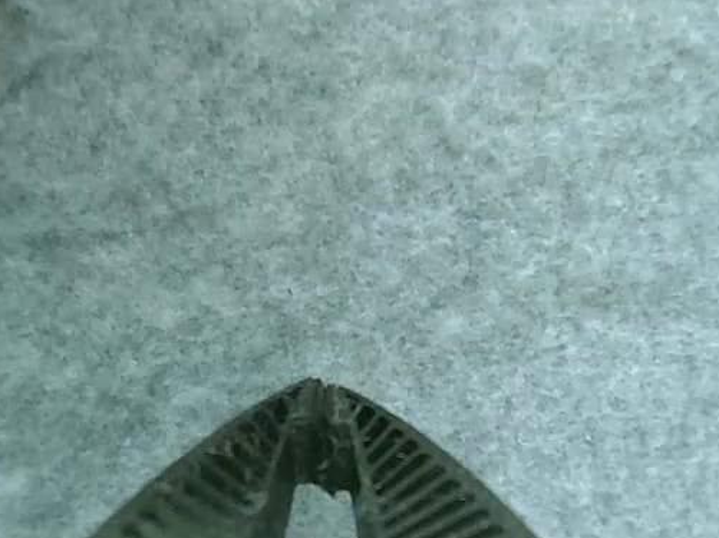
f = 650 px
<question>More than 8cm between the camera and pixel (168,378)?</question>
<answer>Yep.</answer>
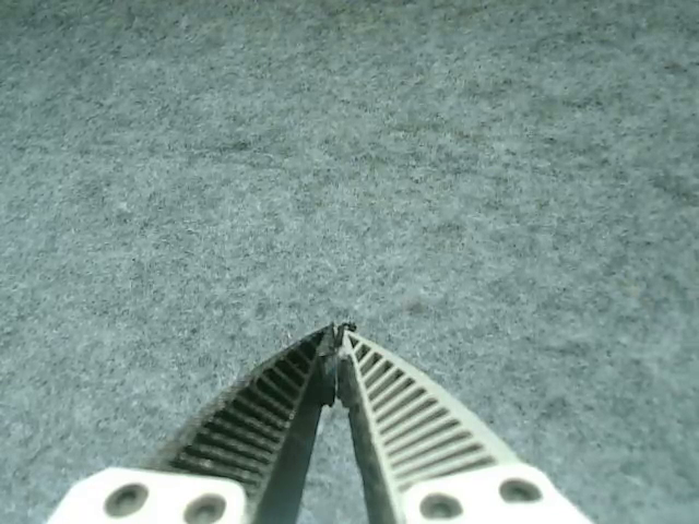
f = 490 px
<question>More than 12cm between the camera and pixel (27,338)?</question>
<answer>Yep.</answer>
